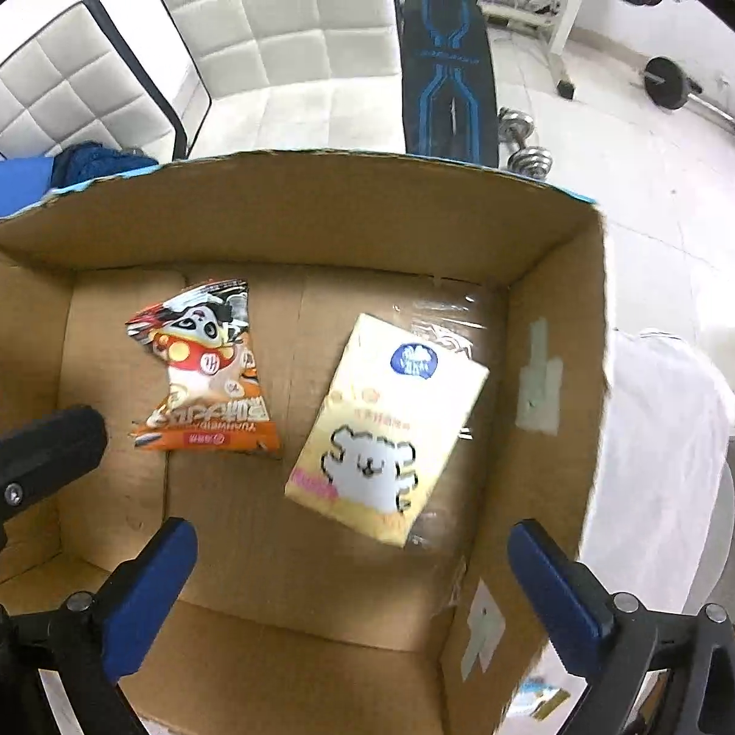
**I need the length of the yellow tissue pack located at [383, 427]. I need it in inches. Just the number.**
3.6

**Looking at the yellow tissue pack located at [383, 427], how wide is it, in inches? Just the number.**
2.5

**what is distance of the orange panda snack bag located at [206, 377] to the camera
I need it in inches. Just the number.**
7.6

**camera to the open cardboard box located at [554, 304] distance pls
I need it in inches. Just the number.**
5.3

